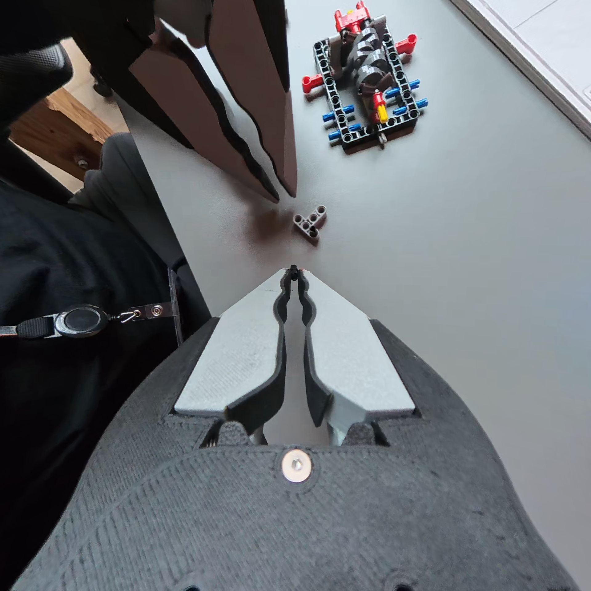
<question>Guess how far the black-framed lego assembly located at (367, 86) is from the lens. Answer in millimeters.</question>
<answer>about 163 mm</answer>
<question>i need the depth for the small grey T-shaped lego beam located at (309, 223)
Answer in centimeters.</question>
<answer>about 18.2 cm</answer>
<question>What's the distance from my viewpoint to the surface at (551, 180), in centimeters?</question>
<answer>about 16.3 cm</answer>
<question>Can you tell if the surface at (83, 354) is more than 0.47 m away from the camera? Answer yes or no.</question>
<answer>no</answer>
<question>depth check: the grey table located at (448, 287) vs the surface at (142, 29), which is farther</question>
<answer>the grey table located at (448, 287)</answer>
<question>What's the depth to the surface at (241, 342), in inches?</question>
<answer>about 3.3 in</answer>
